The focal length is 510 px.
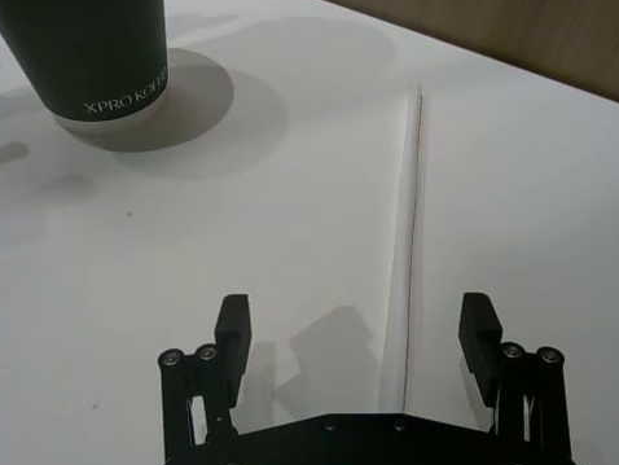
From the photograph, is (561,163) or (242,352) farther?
(561,163)

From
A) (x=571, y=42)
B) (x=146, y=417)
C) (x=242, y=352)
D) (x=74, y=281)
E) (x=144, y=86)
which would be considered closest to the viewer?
(x=242, y=352)

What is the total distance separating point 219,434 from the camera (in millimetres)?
134

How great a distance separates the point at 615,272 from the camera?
233mm

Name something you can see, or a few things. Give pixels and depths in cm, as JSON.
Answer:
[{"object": "straw", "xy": [412, 191], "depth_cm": 25.6}]

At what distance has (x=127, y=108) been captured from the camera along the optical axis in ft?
0.841

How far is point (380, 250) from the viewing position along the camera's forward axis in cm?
23.3

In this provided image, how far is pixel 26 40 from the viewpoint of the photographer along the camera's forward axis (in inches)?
8.52

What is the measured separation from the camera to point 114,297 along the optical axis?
21.1 cm

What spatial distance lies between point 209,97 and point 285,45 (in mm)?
71

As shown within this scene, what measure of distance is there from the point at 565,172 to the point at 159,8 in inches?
8.88

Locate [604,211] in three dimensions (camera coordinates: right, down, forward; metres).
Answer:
(0.151, -0.011, 0.255)

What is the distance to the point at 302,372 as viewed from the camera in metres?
0.197

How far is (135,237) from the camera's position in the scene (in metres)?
0.229

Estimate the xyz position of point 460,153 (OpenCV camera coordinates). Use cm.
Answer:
(8.2, -4.3, 27.4)

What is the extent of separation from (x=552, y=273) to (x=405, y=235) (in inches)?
2.70

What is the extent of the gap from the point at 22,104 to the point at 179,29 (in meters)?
0.111

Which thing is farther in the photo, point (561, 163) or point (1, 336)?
point (561, 163)
